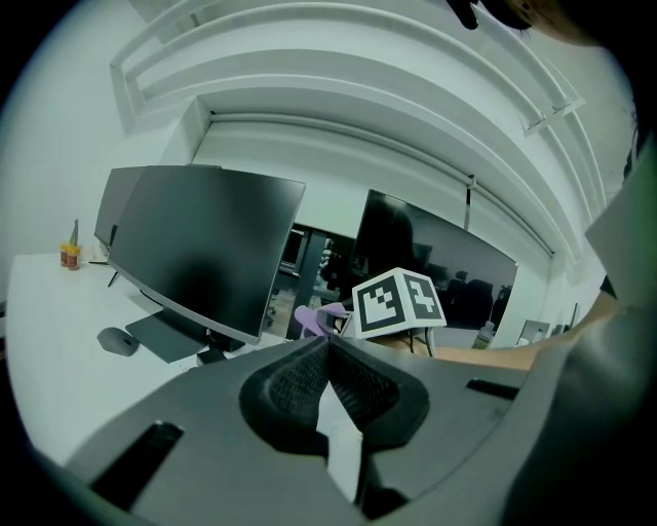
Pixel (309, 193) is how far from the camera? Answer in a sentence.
Pixel (309, 193) has a depth from the camera of 75.1 centimetres.
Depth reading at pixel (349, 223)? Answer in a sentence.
From where the picture was taken, pixel (349, 223) is about 76.1 centimetres away.
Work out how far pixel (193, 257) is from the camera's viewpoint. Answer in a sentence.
Along the camera's viewing axis, pixel (193, 257) is 25.6 centimetres out.
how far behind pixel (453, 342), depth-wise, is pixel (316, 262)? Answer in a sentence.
Pixel (316, 262) sits deeper in the scene than pixel (453, 342), by 44.3 centimetres.
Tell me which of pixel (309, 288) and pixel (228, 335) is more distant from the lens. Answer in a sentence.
From the camera's viewpoint, the farther of pixel (309, 288) and pixel (228, 335) is pixel (309, 288).
